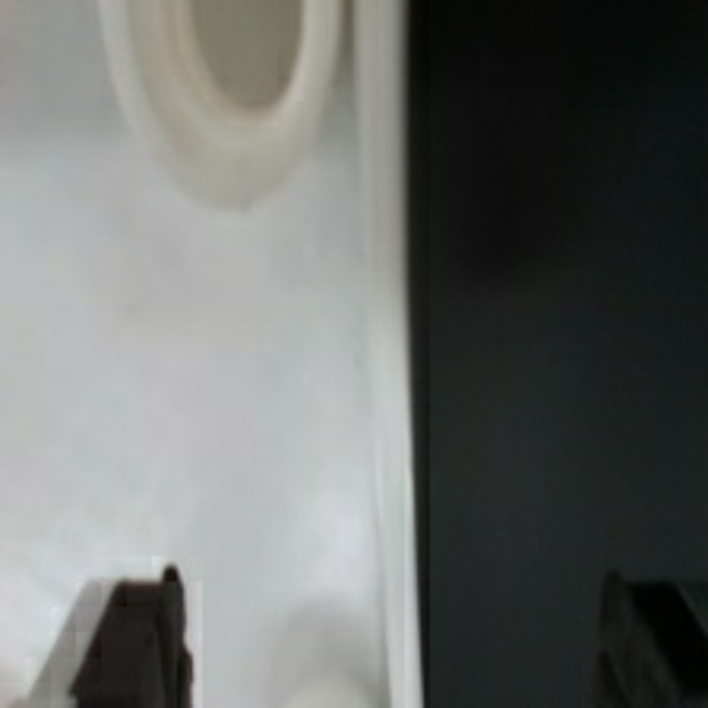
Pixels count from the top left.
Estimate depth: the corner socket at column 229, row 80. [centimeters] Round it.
11 centimeters
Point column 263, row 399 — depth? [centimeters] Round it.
13 centimeters
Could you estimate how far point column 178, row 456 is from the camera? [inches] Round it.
5 inches
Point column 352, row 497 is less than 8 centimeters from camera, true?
no
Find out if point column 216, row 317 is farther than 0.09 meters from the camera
yes
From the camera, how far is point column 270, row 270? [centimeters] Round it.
12 centimeters
